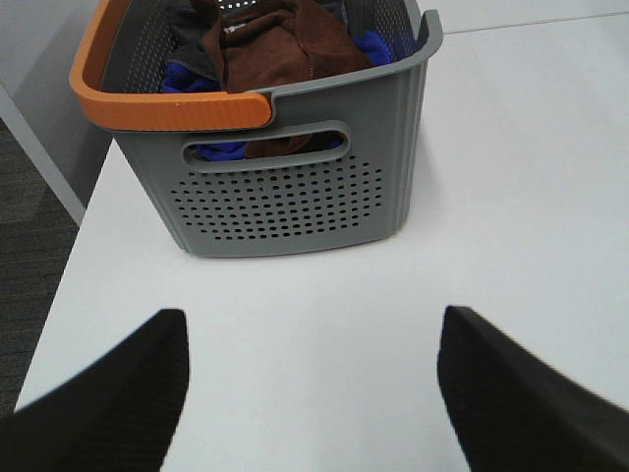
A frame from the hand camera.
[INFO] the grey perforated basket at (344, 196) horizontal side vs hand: right
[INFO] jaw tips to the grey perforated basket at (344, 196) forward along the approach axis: 0.277 m
